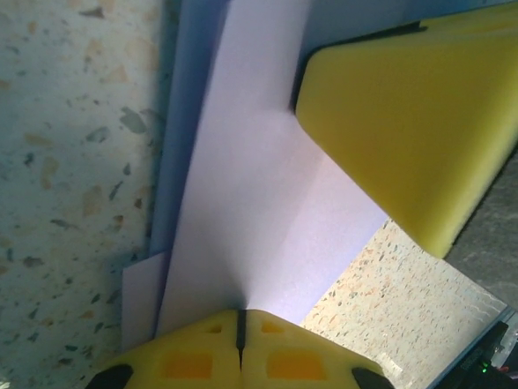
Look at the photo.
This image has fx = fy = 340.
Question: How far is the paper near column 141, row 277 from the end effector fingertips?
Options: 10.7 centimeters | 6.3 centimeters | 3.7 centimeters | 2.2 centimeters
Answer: 3.7 centimeters

